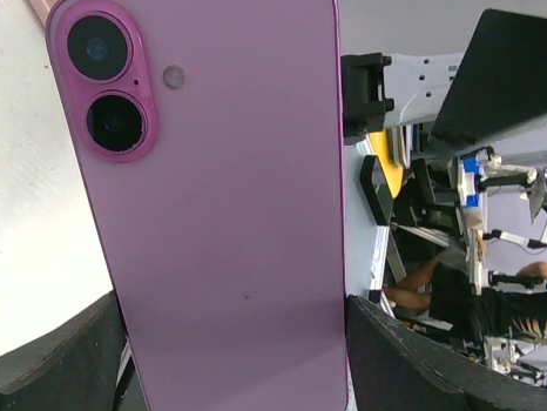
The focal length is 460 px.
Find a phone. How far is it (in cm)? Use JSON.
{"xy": [197, 79], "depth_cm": 11.6}
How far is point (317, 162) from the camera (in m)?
0.126
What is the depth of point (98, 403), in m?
0.117
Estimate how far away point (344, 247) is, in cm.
13.5
